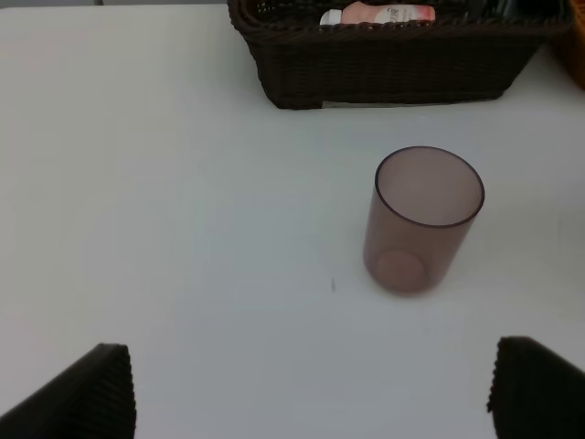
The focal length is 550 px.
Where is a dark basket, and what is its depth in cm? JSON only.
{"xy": [394, 69], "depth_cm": 49.4}
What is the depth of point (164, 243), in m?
0.430
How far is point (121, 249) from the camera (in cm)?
42.5
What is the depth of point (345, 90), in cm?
51.5
